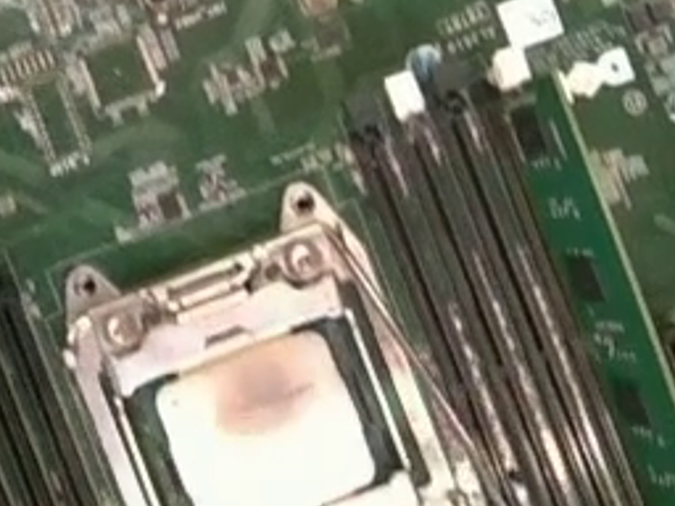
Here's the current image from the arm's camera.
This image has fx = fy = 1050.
Query: Could you work out the distance between the cpu cover located at <119, 349> and the spot at <415, 346> in centimeters? Round it.
Result: 7 cm
Query: Range to the spot at <167, 407> in centimeters? Round it.
Result: 24 cm
Query: Does the spot at <3, 307> lie beyond 40 cm of the camera?
Result: no
Query: I want to know how far the cpu cover located at <119, 349> is from the camera. Answer in centimeters. Round it.
Result: 24 cm
Query: The spot at <589, 127> closer than 20 cm to the lens?
Result: no
Query: Give me the range from the camera to the spot at <365, 164>. Answer in centimeters. Round it.
Result: 25 cm
Query: Camera distance of the spot at <415, 346> in centimeters? Round it.
Result: 25 cm
